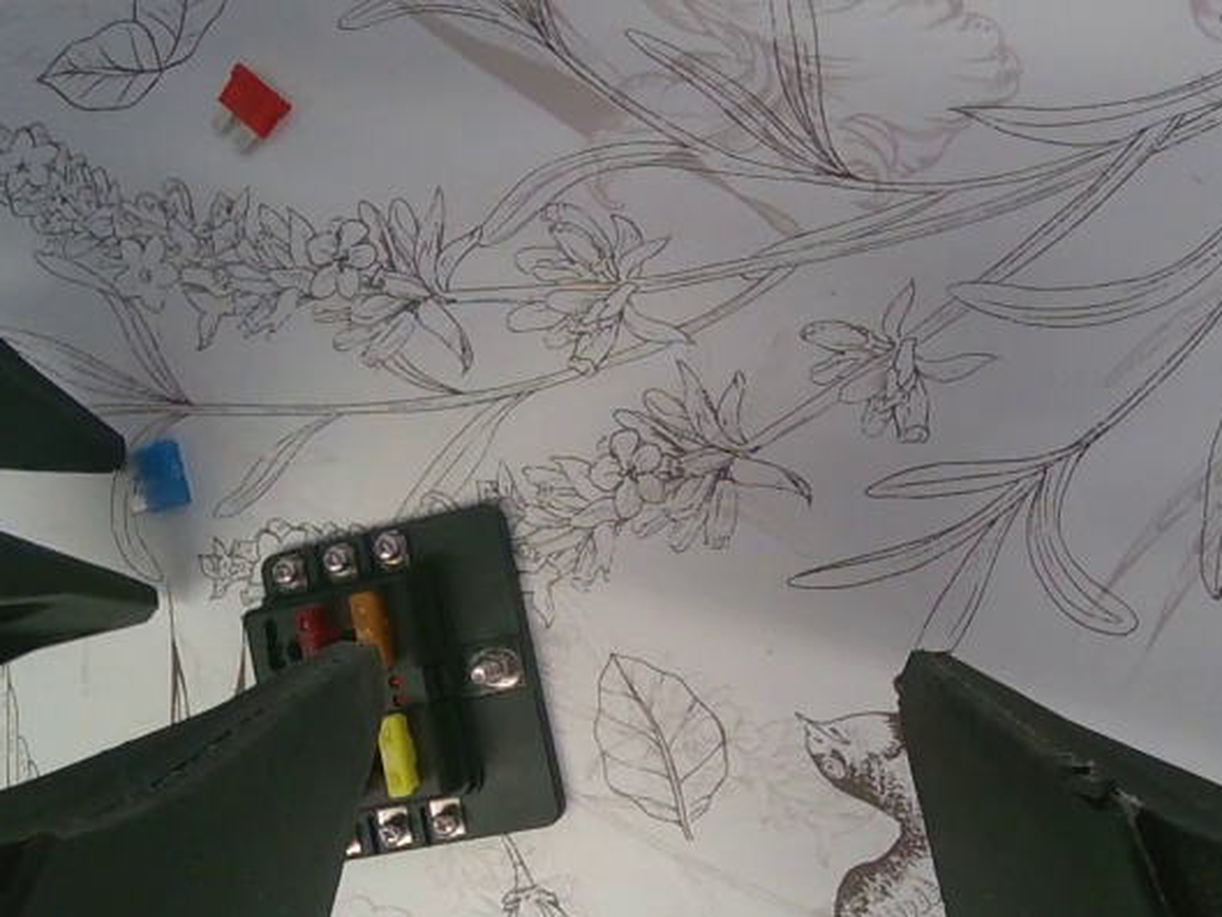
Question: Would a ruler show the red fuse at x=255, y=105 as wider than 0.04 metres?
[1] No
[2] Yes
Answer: [1]

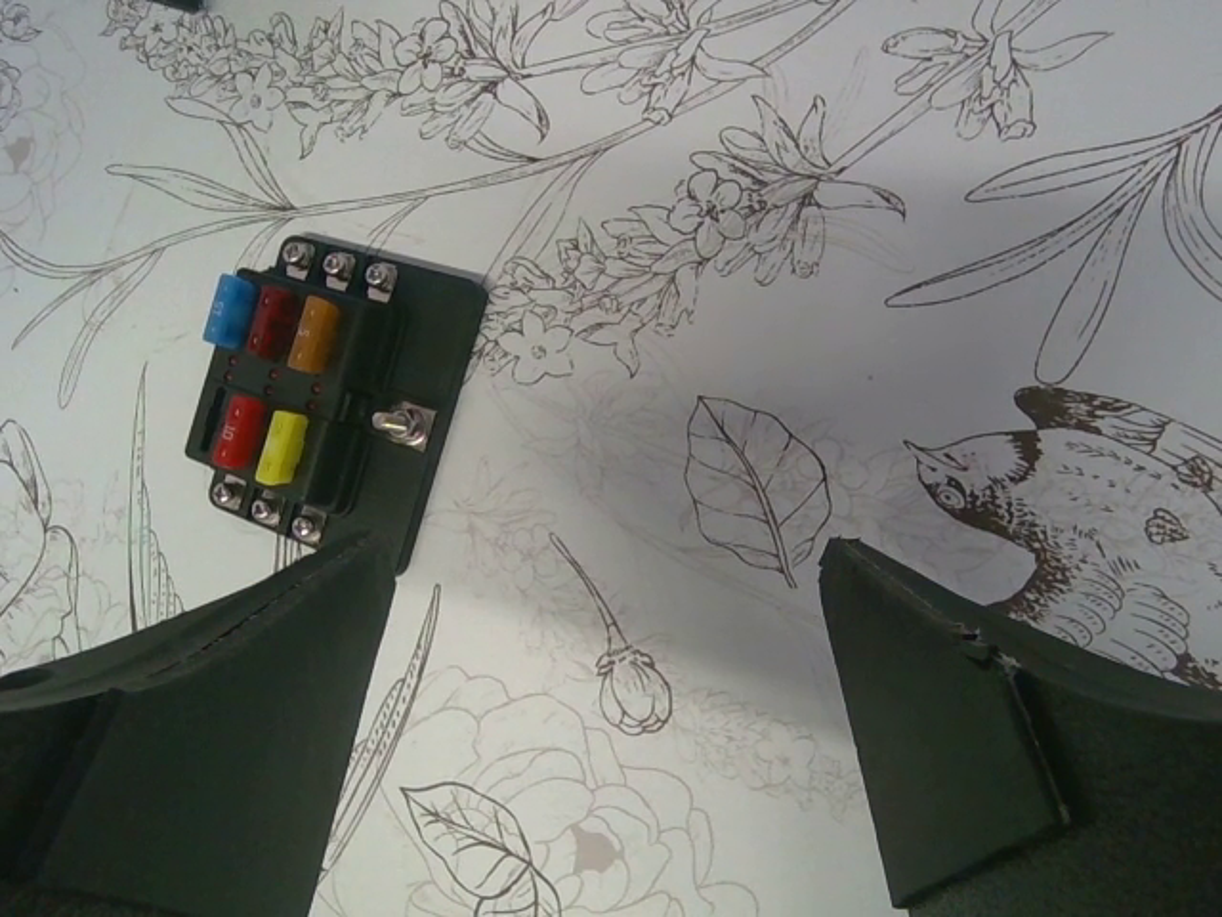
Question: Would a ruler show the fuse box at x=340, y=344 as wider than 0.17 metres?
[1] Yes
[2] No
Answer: [2]

